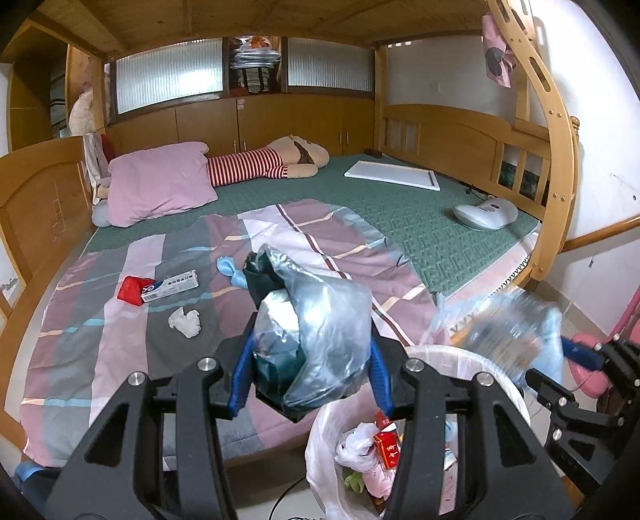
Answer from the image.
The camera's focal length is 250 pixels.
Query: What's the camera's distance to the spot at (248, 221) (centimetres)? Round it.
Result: 72 centimetres
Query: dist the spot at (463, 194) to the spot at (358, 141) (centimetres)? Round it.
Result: 98 centimetres
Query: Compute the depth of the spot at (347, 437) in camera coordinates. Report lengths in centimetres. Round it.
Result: 26 centimetres
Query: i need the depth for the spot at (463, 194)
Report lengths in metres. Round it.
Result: 1.04 metres
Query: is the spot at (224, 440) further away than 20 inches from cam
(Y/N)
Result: N
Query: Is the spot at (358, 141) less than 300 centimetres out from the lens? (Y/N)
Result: Y
